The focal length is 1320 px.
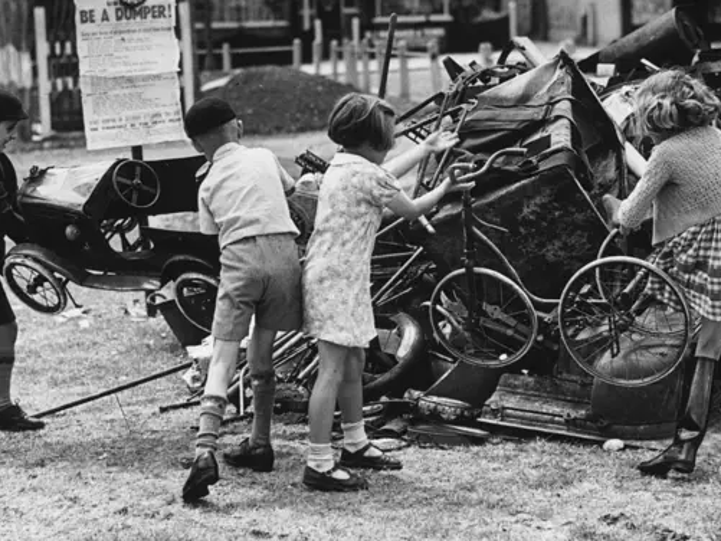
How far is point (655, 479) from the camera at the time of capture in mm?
5823

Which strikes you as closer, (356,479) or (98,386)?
(356,479)

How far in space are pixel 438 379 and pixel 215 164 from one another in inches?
71.2

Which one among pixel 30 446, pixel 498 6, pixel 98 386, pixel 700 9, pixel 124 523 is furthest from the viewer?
pixel 498 6

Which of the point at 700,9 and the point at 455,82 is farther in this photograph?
the point at 700,9

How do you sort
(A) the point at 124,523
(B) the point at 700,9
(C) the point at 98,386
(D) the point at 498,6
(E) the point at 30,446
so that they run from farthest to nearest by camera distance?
(D) the point at 498,6 → (B) the point at 700,9 → (C) the point at 98,386 → (E) the point at 30,446 → (A) the point at 124,523

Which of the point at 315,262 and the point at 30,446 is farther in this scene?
the point at 30,446

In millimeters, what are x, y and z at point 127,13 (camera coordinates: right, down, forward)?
(-1762, -1941, 9972)

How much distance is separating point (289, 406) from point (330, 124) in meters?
1.90

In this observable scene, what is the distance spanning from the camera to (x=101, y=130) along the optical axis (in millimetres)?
9669

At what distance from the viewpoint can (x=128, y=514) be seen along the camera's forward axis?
5577 mm

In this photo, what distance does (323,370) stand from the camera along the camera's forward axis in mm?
5717

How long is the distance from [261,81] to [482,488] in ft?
61.3

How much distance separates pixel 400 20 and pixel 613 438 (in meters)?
29.9

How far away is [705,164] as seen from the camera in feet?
18.6

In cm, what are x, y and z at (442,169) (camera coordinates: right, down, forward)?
(44, -55, 712)

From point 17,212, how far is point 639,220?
3646 mm

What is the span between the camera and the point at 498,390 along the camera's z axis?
6.69m

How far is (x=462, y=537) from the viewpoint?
520 centimetres

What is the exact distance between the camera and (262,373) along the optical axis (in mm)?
5981

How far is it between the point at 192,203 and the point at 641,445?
3468 mm

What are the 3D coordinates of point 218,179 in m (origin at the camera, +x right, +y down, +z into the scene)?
(-0.63, -0.40, 5.84)

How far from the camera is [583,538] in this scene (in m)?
5.16
